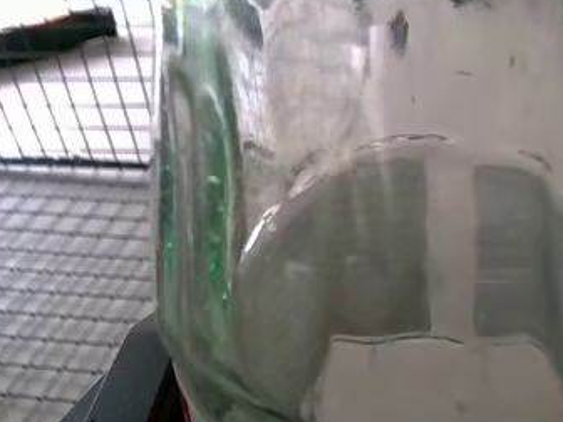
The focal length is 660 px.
Depth of pixel (91, 32) from the viewer? A rough figure will do.
From where the picture was taken, pixel (91, 32) is about 553 millimeters away.
Say the depth of pixel (98, 15). A rough figure will do.
From where the picture was taken, pixel (98, 15) is about 562 millimeters away.
How far off is pixel (98, 15) from pixel (131, 370)? A rough figure will do.
In the real scene, pixel (131, 370) and pixel (98, 15) are separated by 536 millimeters, point to point.
